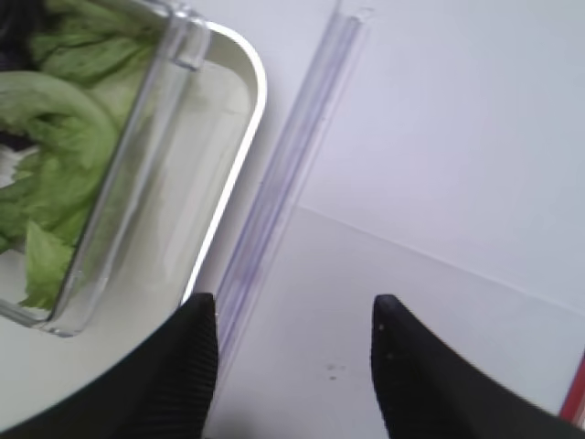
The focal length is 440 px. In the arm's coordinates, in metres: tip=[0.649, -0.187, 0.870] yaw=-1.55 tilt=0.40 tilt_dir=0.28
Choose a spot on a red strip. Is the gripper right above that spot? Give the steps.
Red strip: pixel (569, 412)
Spot straight below the gripper: (314, 275)
Error right in the picture: about 0.118 m
Error up in the picture: about -0.060 m
Picture right, in the arm's axes = (cos(yaw), sin(yaw)) = (cos(-1.55), sin(-1.55)) = (0.021, -1.000)
Picture up, in the arm's axes = (-sin(yaw), cos(yaw)) = (1.000, 0.021)
Move = error right * picture right + error up * picture up = 0.118 * (0.021, -1.000) + (-0.060) * (1.000, 0.021) = (-0.058, -0.119) m
Target = tip + move = (0.649, -0.187) + (-0.058, -0.119) = (0.591, -0.306) m
Distance to move = sqrt((-0.058)^2 + (-0.119)^2) = 0.132 m
Lined up (within 0.02 m)? 0.132 >= 0.02, so no
